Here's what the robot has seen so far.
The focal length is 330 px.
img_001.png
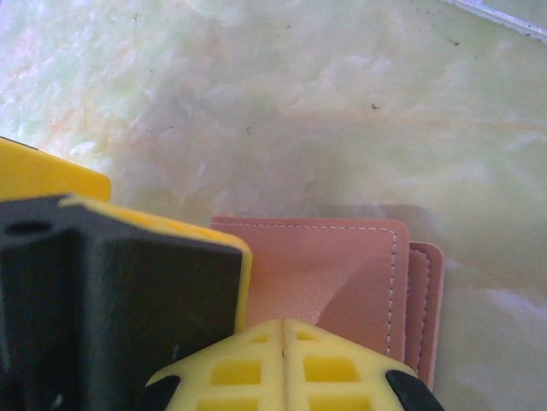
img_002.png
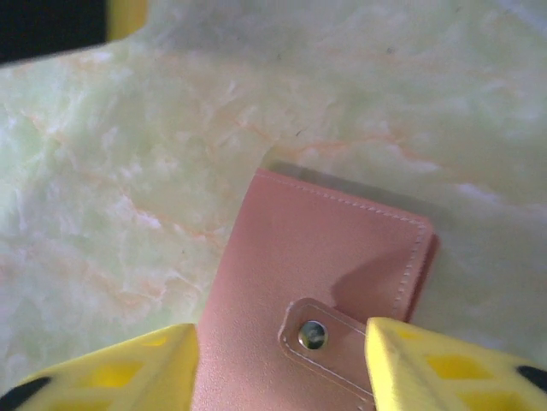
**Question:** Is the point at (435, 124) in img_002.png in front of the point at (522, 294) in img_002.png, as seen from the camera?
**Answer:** nope

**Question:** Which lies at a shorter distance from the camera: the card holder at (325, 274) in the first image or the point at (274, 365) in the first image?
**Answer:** the point at (274, 365) in the first image

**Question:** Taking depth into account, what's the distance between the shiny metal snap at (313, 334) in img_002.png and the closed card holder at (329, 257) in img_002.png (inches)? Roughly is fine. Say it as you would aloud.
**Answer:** one inch

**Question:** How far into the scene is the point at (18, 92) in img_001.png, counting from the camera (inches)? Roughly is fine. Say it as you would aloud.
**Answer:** twelve inches

